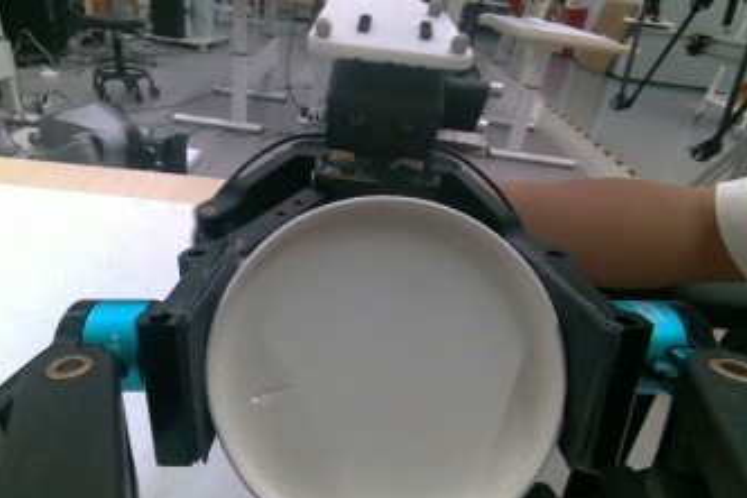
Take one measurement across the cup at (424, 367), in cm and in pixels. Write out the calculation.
Actual size ≈ 6.0 cm
Endpoints: (209, 367), (564, 367)
Size in pixels = 564 - 209 = 355 px
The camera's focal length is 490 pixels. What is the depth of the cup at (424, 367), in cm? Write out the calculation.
Depth = focal length * actual size / size in pixels = 490 * 6.0 / 355 = 8.3 cm
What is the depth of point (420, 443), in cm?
8.1
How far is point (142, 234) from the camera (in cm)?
45.2
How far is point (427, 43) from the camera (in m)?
0.148
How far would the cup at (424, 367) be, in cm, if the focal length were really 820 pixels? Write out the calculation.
Depth = focal length * actual size / size in pixels = 820 * 6.0 / 355 = 13.9 cm
